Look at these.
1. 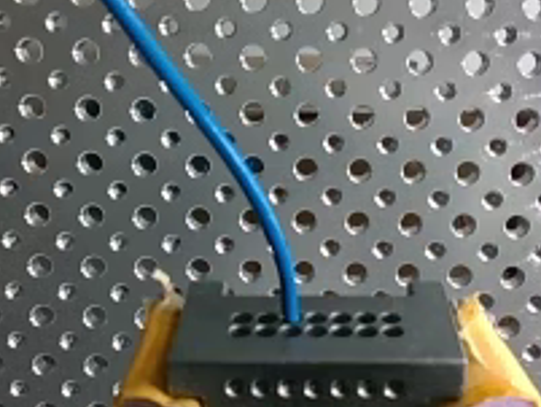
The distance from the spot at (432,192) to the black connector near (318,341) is 20 cm.
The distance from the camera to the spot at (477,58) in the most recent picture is 29 cm.
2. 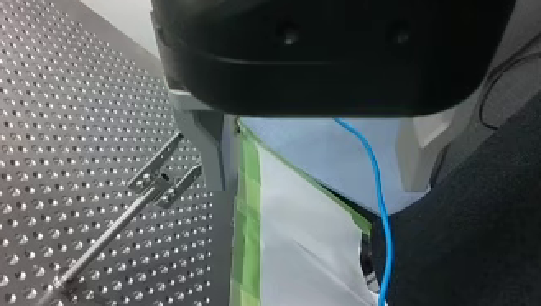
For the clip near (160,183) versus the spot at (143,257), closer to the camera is the clip near (160,183).
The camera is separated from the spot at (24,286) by 34 cm.
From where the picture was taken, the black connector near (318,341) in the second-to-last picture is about 11 cm away.
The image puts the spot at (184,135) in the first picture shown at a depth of 30 cm.
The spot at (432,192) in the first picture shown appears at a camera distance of 30 cm.
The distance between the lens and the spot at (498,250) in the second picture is 73 cm.
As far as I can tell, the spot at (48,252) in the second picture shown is 38 cm from the camera.
